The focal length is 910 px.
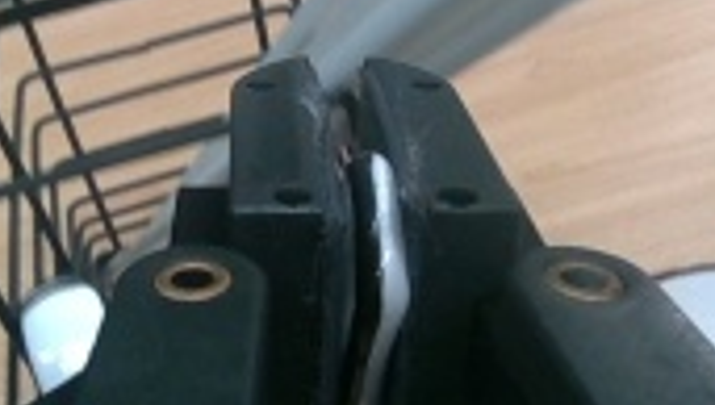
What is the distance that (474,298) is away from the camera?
82 millimetres

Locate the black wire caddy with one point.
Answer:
(56, 110)

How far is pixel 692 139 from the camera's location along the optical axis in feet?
1.16

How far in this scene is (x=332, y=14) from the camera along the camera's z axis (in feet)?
0.55

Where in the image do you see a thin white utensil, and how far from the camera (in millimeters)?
(386, 235), 86 millimeters

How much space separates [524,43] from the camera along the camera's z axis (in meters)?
0.41

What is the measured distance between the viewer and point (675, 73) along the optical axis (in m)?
0.38

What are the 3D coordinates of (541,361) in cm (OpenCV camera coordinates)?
(1.3, 1.1, 6.9)

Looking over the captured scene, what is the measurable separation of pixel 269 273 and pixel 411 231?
0.01 m

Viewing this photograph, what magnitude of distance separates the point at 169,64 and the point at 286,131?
13.92 inches

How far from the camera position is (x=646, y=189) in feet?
1.11

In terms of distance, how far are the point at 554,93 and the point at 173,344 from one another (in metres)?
0.34

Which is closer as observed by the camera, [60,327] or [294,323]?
[294,323]

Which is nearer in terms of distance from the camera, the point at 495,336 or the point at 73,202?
the point at 495,336

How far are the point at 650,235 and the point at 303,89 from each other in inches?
9.66

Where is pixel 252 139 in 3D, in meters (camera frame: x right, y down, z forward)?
(-0.011, -0.006, 0.091)

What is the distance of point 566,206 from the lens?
33.7 cm

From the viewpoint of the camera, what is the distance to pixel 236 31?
443mm

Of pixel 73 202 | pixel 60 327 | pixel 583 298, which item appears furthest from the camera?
pixel 73 202
